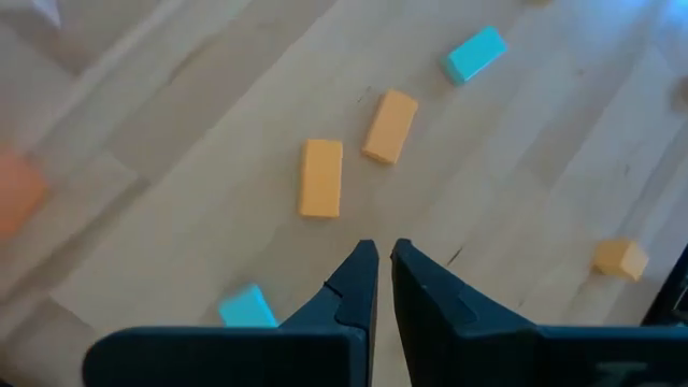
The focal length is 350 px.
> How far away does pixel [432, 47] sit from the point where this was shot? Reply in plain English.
Roughly 0.342 m from the viewpoint.
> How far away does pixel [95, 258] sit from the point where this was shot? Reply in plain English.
I'd say 0.252 m.
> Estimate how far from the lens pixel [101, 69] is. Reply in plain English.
Estimated at 0.261 m.
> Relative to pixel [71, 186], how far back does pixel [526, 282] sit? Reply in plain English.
Approximately 0.107 m.
